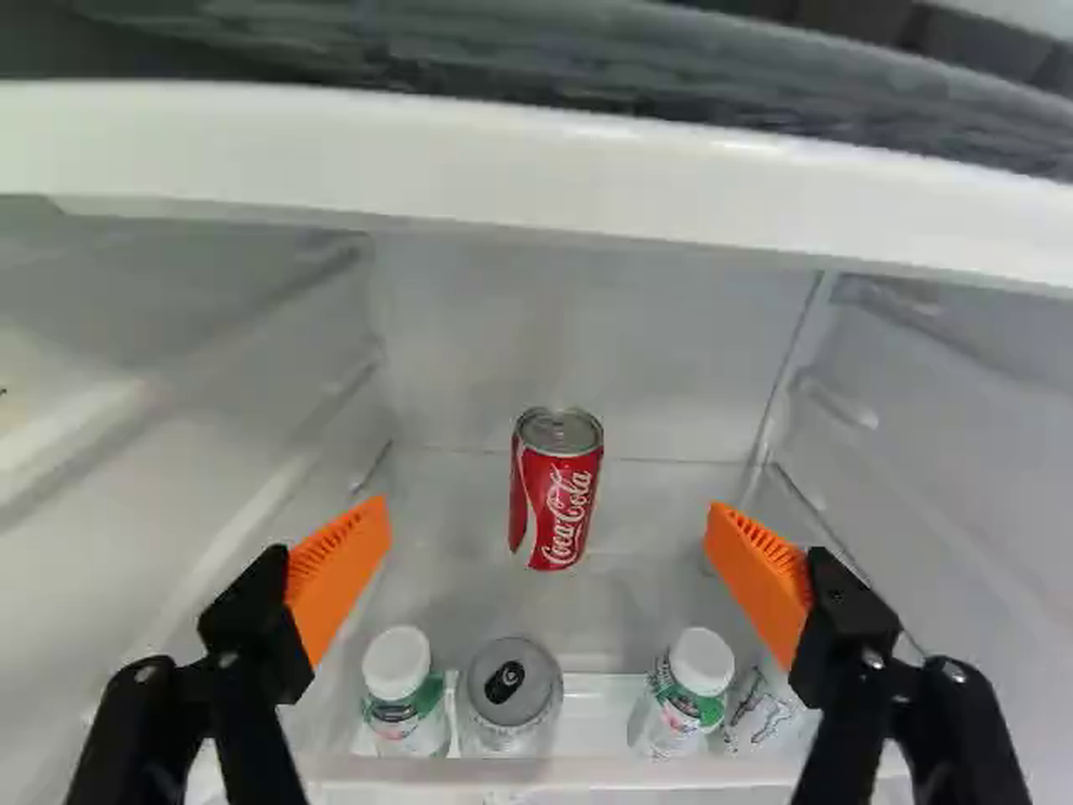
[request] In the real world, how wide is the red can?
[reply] 58 mm
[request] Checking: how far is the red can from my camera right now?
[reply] 257 mm
